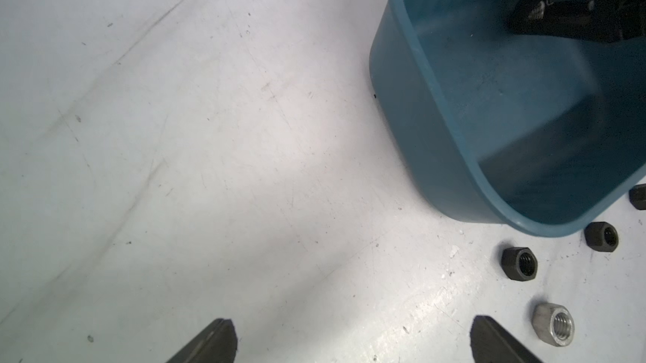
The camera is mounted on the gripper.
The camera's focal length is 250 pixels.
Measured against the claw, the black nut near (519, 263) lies right.
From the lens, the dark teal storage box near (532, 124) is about 0.214 meters away.
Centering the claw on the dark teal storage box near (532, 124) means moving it 0.161 meters right and 0.033 meters up.
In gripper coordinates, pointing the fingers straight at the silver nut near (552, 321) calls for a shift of 0.148 meters right and 0.073 meters down.
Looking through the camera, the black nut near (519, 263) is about 0.188 meters away.
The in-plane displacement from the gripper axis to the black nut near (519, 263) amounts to 0.132 meters right and 0.047 meters down.
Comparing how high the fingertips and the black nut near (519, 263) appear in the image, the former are lower.
